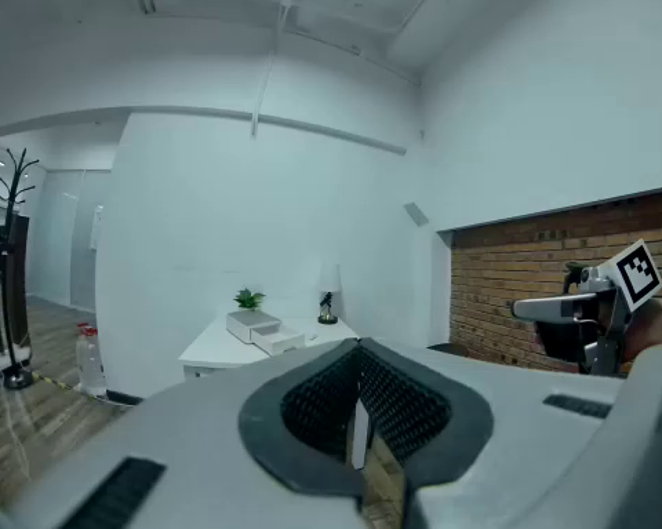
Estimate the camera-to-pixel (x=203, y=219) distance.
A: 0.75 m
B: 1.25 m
B
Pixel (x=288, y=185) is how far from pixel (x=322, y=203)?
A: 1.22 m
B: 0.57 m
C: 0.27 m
C
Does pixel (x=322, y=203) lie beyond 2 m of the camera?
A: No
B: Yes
A
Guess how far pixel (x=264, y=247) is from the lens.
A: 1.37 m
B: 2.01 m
A
